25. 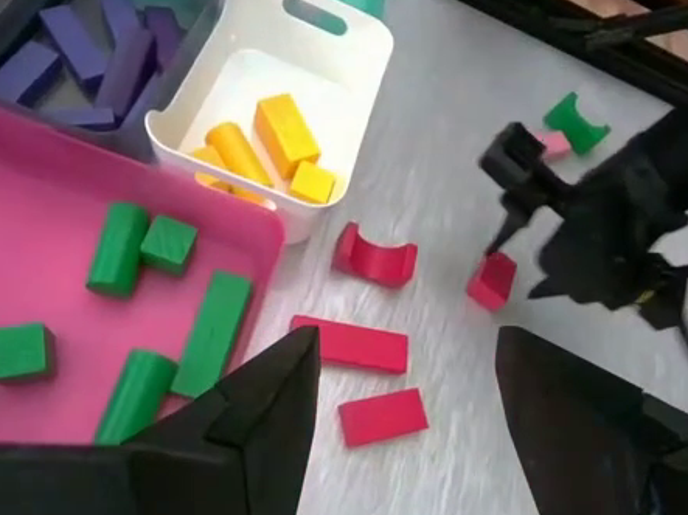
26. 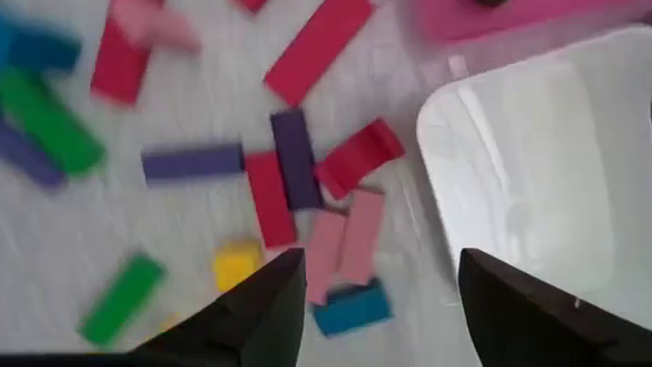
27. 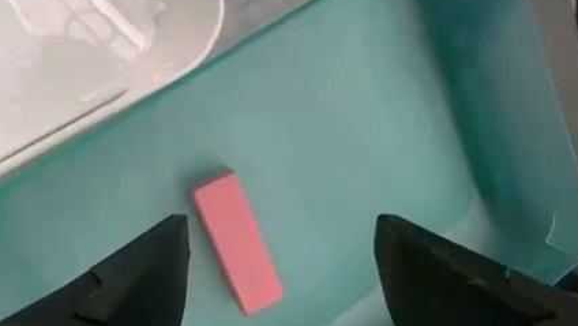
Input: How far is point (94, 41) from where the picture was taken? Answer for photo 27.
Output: It's 0.191 m away.
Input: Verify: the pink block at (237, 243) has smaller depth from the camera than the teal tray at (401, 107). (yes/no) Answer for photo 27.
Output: yes
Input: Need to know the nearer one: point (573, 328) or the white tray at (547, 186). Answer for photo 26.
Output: Point (573, 328) is nearer.
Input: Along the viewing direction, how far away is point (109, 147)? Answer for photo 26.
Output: It's roughly 0.331 m from the lens.
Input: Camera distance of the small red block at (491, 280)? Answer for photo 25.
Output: About 0.418 m from the camera.
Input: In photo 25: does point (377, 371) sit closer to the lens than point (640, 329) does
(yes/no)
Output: yes
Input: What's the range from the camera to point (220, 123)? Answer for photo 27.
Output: That's 0.224 m.
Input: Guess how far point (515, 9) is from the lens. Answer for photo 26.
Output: Depth: 0.277 m.
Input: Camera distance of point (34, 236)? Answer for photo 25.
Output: Estimated at 0.345 m.
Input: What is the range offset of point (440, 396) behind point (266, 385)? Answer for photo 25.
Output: 0.316 m.
